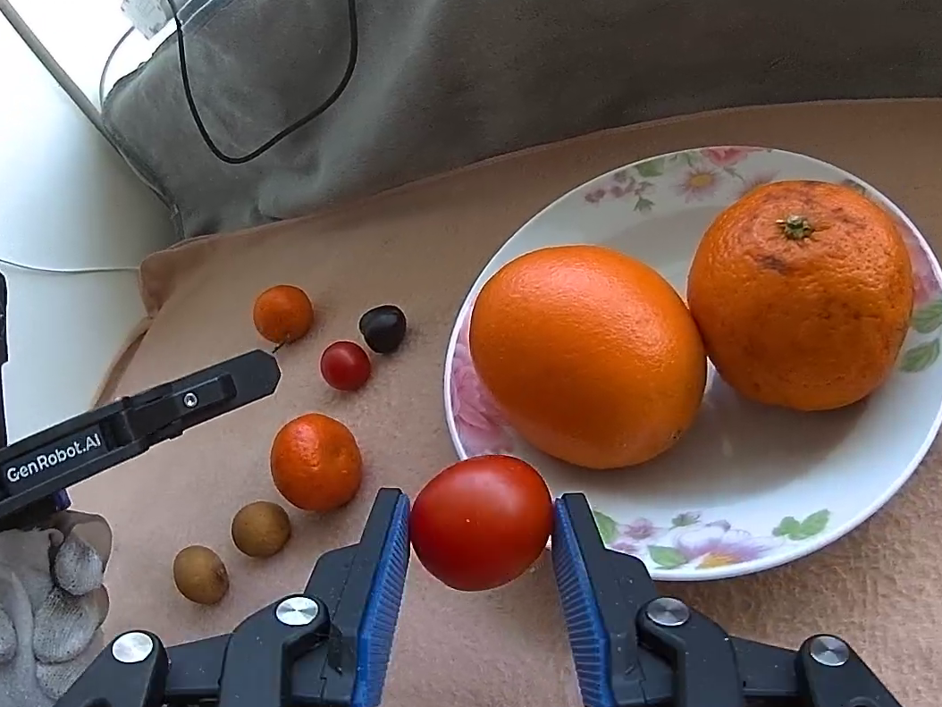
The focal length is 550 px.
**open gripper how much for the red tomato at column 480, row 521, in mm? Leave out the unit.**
32

